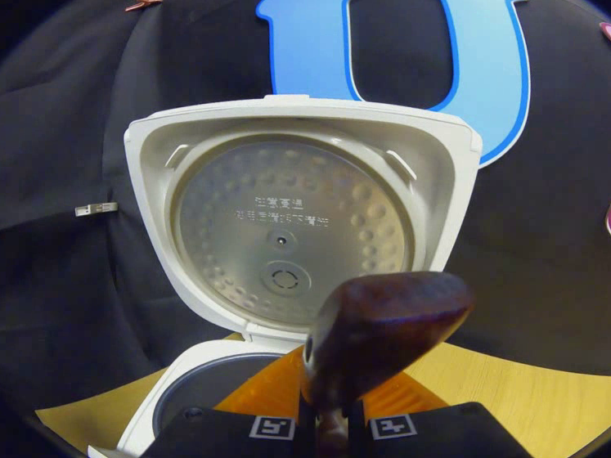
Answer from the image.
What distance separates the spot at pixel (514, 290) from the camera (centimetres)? 24.4 cm
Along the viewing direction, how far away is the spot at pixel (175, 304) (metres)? 0.558 m
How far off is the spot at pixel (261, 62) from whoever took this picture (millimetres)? 231 mm
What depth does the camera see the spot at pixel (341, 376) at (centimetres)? 6.4 cm
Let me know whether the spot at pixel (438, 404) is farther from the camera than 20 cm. no
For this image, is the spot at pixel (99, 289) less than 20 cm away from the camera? no
